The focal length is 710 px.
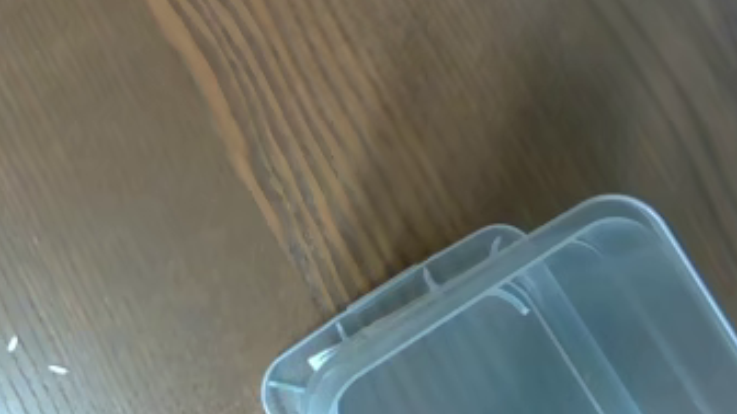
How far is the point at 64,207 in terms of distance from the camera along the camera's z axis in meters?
0.298

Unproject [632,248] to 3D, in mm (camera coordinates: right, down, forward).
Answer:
(88, 14, 250)

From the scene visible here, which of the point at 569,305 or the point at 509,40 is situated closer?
the point at 569,305

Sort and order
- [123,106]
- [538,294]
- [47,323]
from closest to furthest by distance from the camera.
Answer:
[47,323]
[123,106]
[538,294]

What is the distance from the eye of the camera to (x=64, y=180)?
300mm

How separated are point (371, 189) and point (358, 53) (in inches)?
2.61

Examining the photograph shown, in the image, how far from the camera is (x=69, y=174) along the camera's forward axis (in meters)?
0.301

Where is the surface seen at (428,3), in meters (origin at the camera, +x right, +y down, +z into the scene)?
(0.029, -0.100, 0.358)

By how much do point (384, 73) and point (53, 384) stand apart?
0.205 metres

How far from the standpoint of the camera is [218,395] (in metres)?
0.299

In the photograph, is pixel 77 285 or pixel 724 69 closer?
pixel 77 285

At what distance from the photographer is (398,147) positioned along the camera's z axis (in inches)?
13.38

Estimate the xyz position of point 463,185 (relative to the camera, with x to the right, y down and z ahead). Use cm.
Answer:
(4.4, -1.0, 34.4)

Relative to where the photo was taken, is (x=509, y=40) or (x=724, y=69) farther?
(x=724, y=69)

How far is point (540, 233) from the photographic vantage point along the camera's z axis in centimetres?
24.1

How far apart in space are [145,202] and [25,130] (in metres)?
0.062

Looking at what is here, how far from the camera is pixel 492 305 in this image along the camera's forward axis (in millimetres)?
331

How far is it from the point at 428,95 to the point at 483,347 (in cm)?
12.1

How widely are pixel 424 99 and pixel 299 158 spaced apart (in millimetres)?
68

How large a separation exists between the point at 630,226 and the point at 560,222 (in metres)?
0.023

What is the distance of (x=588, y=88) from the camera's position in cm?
37.1

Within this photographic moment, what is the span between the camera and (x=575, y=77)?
0.370m

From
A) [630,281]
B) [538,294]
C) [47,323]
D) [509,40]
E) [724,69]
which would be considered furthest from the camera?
[724,69]
